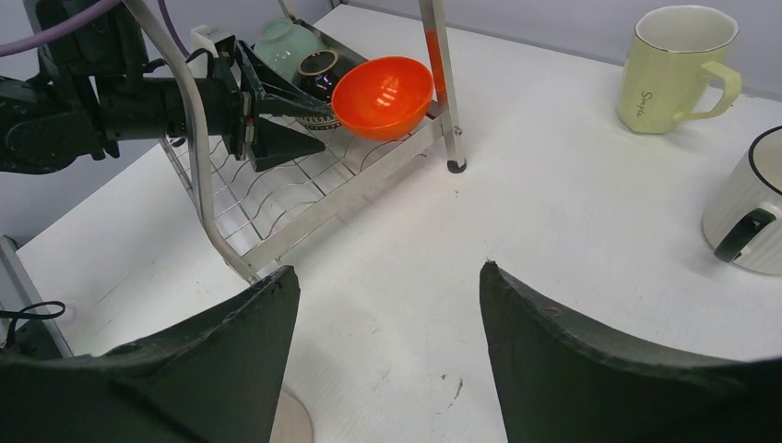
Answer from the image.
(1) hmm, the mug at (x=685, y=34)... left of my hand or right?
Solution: Right.
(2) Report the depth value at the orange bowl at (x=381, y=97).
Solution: 43.5 centimetres.
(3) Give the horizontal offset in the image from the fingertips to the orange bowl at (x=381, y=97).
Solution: Left 1.0 centimetres.
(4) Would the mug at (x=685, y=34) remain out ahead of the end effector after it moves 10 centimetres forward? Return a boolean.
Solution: True
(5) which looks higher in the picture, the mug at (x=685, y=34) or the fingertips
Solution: The mug at (x=685, y=34).
